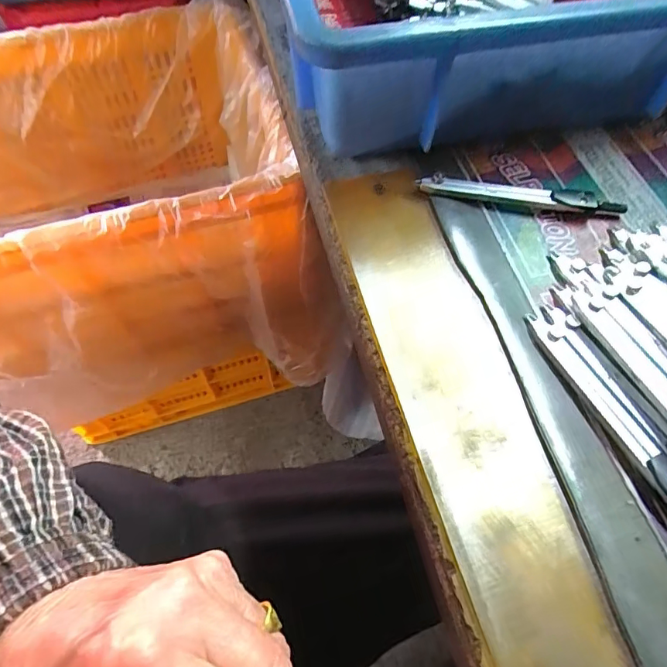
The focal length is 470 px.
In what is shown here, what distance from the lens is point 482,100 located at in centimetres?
25.7

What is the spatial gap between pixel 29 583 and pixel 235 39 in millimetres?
535

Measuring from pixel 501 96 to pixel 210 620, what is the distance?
0.930ft

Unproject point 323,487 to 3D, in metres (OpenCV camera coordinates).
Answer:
(-0.007, 0.104, 0.314)

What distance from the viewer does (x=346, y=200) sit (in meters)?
0.263

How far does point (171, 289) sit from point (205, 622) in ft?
1.366

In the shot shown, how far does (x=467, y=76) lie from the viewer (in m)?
0.237

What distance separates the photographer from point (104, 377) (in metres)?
0.529

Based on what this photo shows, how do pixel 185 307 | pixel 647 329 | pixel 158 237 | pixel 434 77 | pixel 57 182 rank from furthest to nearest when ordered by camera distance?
1. pixel 57 182
2. pixel 185 307
3. pixel 158 237
4. pixel 434 77
5. pixel 647 329

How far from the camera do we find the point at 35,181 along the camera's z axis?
2.194 ft

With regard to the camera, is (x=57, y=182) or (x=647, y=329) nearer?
(x=647, y=329)

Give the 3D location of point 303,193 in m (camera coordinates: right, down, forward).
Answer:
(-0.029, -0.136, 0.452)

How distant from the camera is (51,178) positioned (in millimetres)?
673

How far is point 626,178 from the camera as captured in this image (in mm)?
274

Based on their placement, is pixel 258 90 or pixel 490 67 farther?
pixel 258 90

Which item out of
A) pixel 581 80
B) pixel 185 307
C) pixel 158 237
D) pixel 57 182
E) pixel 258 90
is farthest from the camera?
pixel 57 182

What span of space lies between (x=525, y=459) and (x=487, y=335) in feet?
0.191

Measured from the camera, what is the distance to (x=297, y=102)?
28.2cm

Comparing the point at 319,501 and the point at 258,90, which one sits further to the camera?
the point at 258,90

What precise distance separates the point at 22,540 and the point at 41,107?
1.938 feet

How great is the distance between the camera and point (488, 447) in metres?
0.190

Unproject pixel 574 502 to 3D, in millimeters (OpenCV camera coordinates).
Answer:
(93, 65, 180)

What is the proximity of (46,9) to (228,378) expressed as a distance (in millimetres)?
589
